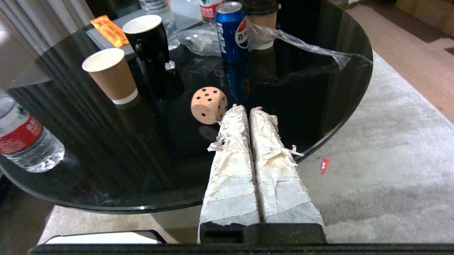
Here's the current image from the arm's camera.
Q1. Please compute the straight-line distance between the small red scrap near (324, 165) and the die near (209, 105).
A1. Close to 0.602 metres.

Q2. The die near (209, 105): how wide?
A2. I'd estimate 0.066 metres.

Q3. depth check: the die near (209, 105) vs the small red scrap near (324, 165), which is farther
A3. The small red scrap lies farther out.

